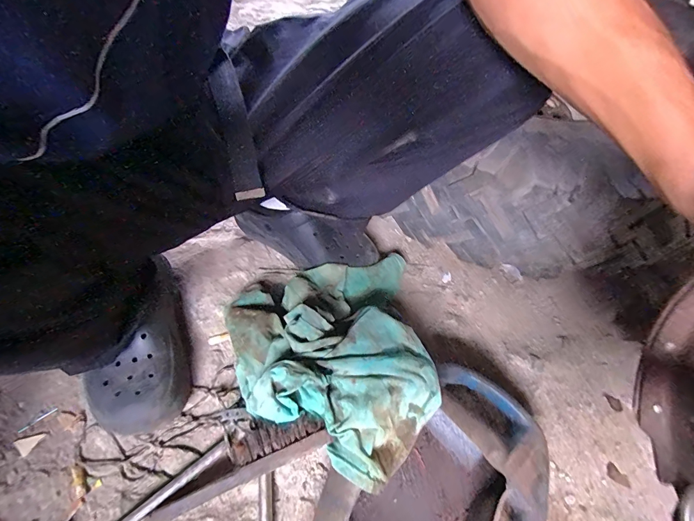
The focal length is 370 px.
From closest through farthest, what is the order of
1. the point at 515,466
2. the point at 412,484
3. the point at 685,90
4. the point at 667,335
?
1. the point at 685,90
2. the point at 667,335
3. the point at 515,466
4. the point at 412,484

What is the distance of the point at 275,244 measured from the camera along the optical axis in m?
0.603

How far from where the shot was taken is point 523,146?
0.484 meters

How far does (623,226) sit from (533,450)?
0.300m

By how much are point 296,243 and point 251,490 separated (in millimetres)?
336

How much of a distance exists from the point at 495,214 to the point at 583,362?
0.273 meters

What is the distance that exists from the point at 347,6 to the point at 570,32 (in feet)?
0.789

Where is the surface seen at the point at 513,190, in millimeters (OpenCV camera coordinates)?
(212, -89, 475)

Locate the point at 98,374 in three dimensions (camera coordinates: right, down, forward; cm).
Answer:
(-30.5, 14.0, 45.2)

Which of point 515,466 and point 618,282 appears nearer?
point 515,466

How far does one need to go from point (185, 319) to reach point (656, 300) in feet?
2.256

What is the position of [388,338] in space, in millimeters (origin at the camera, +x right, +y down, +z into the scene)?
(51, 98, 456)

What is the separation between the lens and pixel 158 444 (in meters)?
0.468

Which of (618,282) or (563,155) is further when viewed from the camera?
(618,282)

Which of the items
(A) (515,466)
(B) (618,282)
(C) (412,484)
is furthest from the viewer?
(B) (618,282)

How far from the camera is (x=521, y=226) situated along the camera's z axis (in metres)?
0.498

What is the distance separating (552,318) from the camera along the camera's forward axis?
60.2 centimetres

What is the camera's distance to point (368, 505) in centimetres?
44.1

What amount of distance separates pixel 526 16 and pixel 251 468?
48.7 centimetres

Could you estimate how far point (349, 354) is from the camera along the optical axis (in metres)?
0.439

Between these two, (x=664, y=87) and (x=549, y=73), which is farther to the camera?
(x=549, y=73)

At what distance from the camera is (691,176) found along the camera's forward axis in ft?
0.599

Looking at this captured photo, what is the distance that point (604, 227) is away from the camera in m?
0.474
